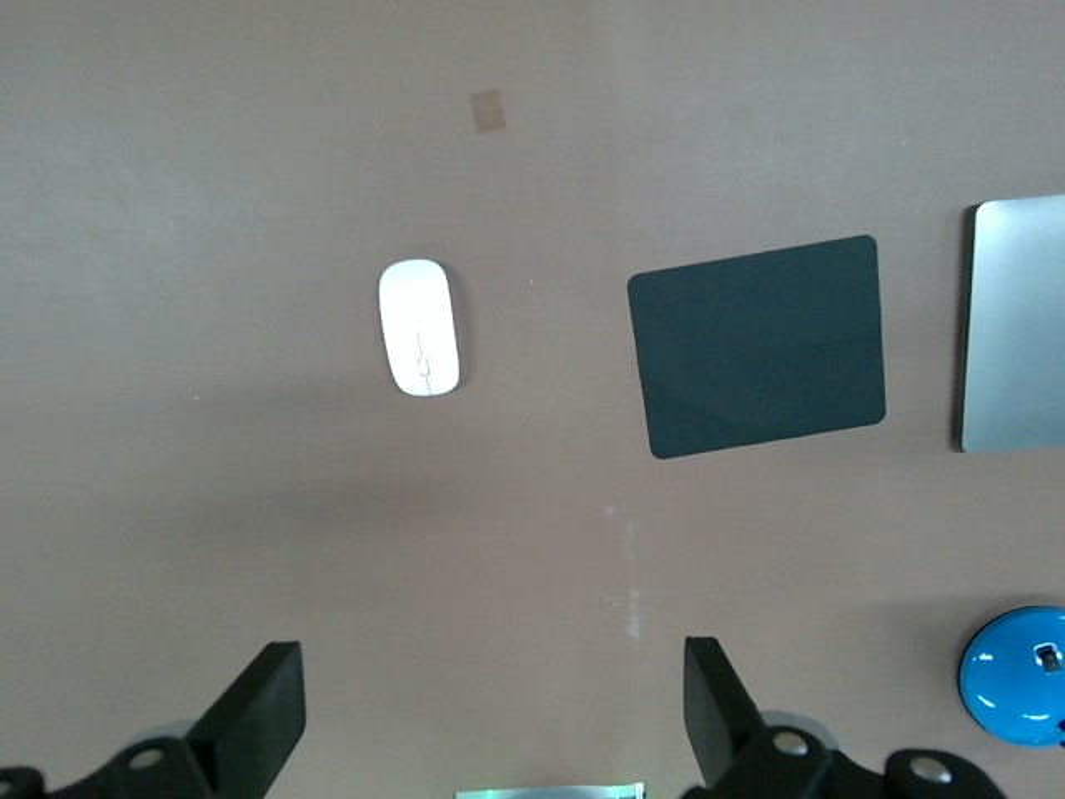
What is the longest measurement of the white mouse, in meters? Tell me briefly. around 0.112 m
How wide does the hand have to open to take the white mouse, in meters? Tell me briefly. Around 0.060 m across.
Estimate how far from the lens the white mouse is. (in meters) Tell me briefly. Its depth is about 0.526 m.
